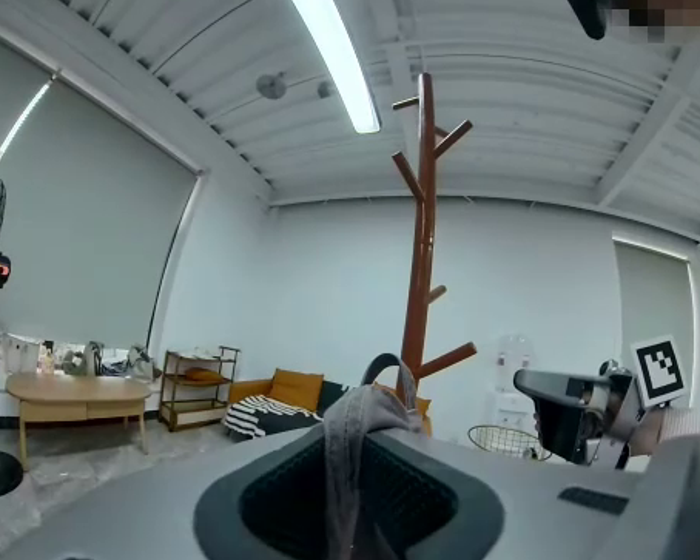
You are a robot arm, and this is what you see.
Prompt: Point 165,212 is how far from the camera? Reply in plain English.
Response: The camera is 1.92 m from point 165,212.

Prompt: The coat stand near 421,278 is how far from the camera? Reply in plain English.
Response: The camera is 0.36 m from the coat stand near 421,278.

Prompt: Point 395,212 is how far from the camera? Reply in plain English.
Response: The camera is 2.51 m from point 395,212.

Prompt: Point 528,329 is how far from the camera? Reply in plain English.
Response: The camera is 1.72 m from point 528,329.

Prompt: Point 434,286 is how far from the camera? Reply in plain English.
Response: The camera is 2.11 m from point 434,286.

Prompt: Point 281,235 is how far from the camera? Reply in plain English.
Response: The camera is 2.89 m from point 281,235.

